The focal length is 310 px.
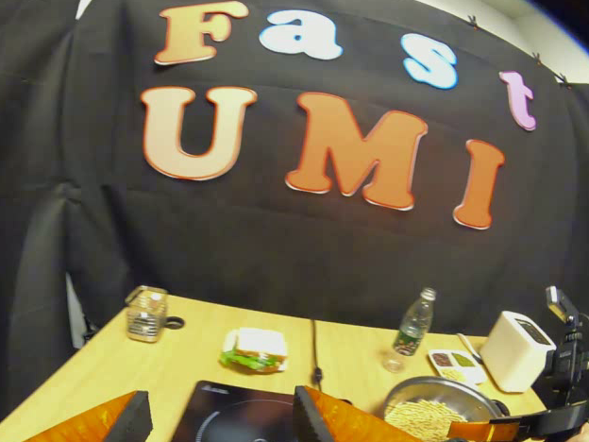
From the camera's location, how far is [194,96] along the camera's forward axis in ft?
2.165

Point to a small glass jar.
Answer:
[147,311]

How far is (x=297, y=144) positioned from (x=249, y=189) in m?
0.171

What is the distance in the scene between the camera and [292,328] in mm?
655

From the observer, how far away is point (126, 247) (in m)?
0.801

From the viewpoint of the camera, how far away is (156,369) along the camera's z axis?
403 millimetres

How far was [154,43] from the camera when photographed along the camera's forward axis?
24.48 inches

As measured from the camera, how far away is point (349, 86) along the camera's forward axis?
2.206ft

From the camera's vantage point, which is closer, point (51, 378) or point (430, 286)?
point (51, 378)

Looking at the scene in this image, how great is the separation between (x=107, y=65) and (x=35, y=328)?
34.73 inches

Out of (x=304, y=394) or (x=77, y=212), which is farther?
(x=77, y=212)

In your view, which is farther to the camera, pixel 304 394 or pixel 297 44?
pixel 297 44

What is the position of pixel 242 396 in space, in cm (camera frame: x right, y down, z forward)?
(-6.0, 27.3, 34.8)

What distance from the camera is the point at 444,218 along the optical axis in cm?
77.1

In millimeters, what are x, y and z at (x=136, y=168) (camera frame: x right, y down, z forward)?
(-404, -171, 707)

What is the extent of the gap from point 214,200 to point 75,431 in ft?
2.273

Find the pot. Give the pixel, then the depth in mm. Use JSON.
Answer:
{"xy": [439, 409], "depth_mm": 406}

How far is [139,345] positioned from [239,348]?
19.2 cm

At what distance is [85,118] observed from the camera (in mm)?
647
